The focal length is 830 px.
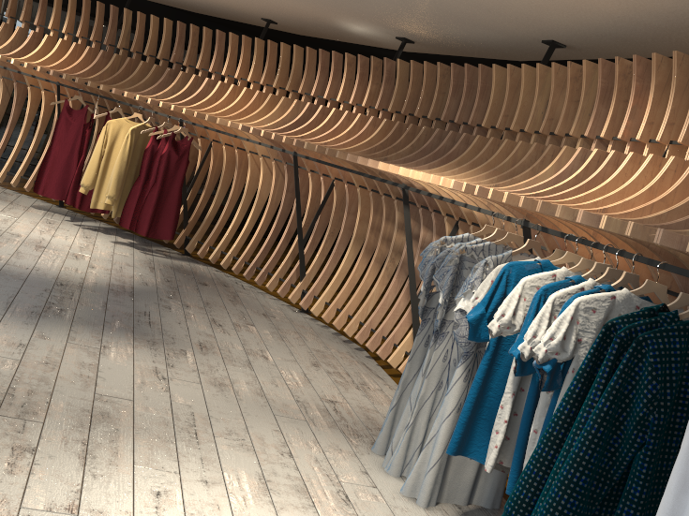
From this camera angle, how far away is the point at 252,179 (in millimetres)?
8899

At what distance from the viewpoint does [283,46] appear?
867cm

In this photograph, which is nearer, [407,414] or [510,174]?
[407,414]

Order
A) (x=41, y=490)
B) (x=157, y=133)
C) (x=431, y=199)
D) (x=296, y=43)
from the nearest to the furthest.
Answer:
(x=41, y=490)
(x=431, y=199)
(x=157, y=133)
(x=296, y=43)

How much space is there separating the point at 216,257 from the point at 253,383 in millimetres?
3808

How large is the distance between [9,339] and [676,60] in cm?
390

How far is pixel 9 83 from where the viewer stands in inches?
412

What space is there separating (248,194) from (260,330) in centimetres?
257

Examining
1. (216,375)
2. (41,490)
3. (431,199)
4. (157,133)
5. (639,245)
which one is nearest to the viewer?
(41,490)

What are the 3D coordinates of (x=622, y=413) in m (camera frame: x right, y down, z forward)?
(0.90, 0.50, 2.67)

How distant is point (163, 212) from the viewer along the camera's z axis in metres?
8.72

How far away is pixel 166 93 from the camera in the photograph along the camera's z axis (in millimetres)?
9413

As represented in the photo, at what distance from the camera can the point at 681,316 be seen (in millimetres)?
2771

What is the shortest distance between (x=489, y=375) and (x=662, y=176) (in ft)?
4.64

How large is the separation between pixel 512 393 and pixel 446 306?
77 cm

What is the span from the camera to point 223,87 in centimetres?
927

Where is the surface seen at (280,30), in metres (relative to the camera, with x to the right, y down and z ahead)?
(-0.76, -2.70, 9.79)

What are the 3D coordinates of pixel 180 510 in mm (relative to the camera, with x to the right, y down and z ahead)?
(-629, 971, 3260)

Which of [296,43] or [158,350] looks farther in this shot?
[296,43]

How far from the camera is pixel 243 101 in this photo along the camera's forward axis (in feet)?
29.6

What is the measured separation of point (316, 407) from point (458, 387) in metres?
1.35

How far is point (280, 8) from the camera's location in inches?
325

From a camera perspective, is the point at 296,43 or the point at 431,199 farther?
the point at 296,43
